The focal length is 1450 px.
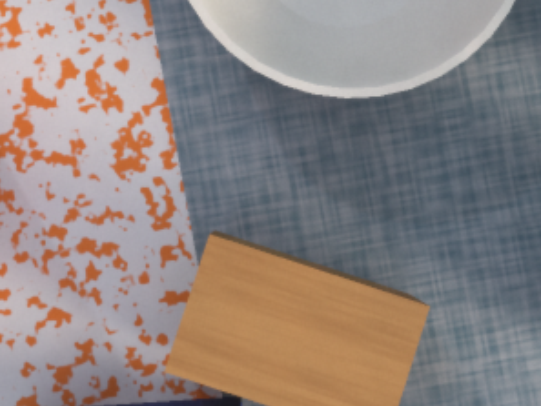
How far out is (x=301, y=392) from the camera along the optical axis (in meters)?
0.448

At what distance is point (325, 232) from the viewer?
50.7cm

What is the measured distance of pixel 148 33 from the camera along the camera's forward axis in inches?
19.97

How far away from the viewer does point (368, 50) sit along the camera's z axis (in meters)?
0.494
